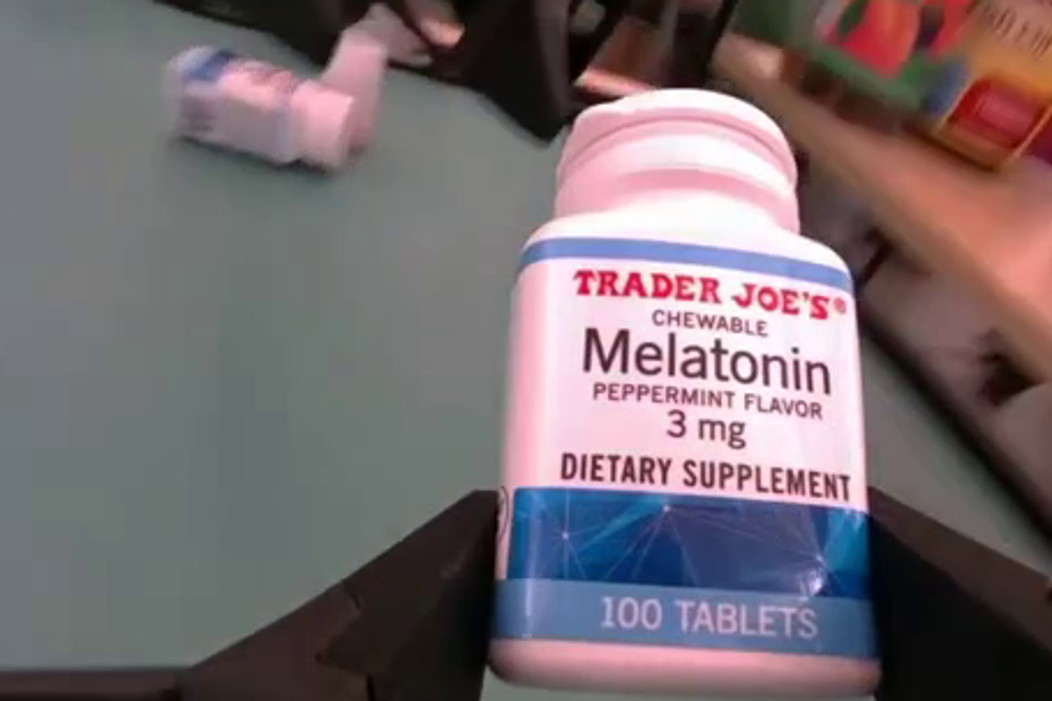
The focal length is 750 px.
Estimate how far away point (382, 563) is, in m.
0.079
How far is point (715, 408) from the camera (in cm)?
9.2
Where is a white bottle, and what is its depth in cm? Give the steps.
Pixel: (246, 107)
Endpoints: (245, 152), (270, 65)
Size in the image = √((270 − 245)² + (152 − 65)²) = 91 px
True size ≈ 4.8 cm
Distance = focal length × true size ÷ size in the image = 750 × 4.8 ÷ 91 = 39.6 cm
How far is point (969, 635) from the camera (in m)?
0.071
